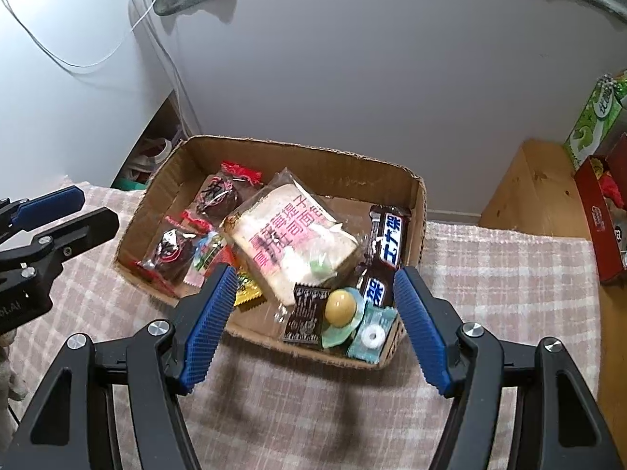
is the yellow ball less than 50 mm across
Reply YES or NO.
YES
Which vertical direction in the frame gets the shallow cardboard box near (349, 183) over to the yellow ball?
Down
